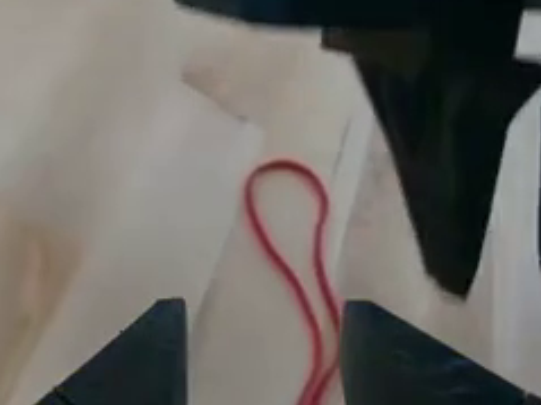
Along the camera's viewing axis, the point at [225, 383] is 9.5 inches out.
From the viewpoint of this photo, the point at [361, 365] is 3.8 inches away.
The vector from the point at [102, 3] to the point at [225, 383] has a length of 6.5 inches.
Relative to the camera, the point at [102, 3] is deeper than the point at [514, 30] by 5.4 inches.
